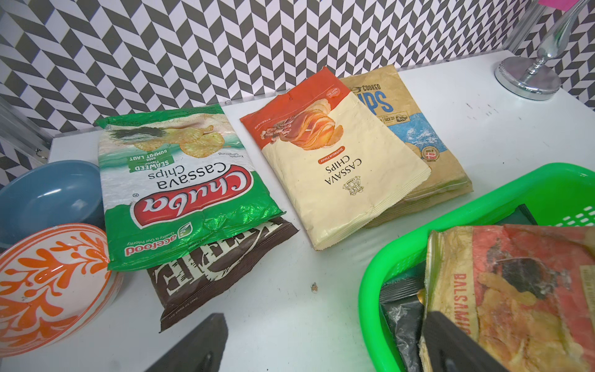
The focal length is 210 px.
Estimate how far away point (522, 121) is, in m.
0.461
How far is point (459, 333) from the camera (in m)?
0.073
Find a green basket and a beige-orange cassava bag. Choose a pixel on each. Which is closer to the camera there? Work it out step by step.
Green basket: pixel (556, 190), depth ≈ 27.1 cm
Beige-orange cassava bag: pixel (345, 168), depth ≈ 32.8 cm
Depths: 27.1 < 32.8
Answer: green basket
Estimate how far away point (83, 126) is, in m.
0.391
